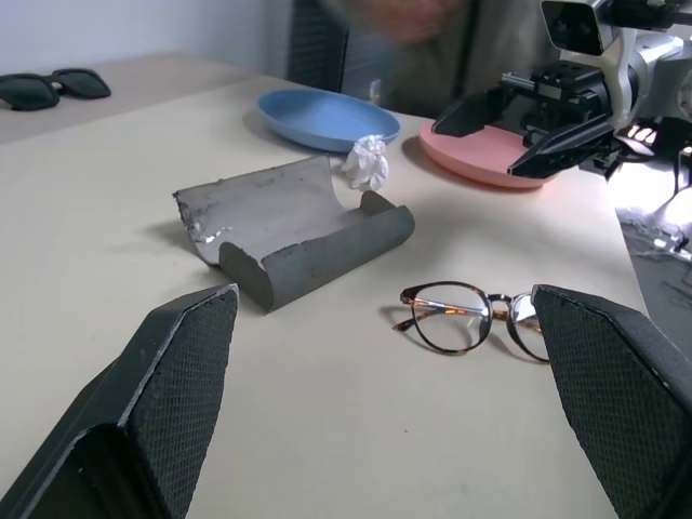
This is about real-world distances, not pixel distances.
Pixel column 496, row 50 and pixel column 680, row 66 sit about 0.586 m from each other.
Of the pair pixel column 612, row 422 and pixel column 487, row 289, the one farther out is pixel column 487, row 289.
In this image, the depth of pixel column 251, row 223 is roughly 0.355 m.
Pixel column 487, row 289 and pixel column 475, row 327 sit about 0.051 m from each other.
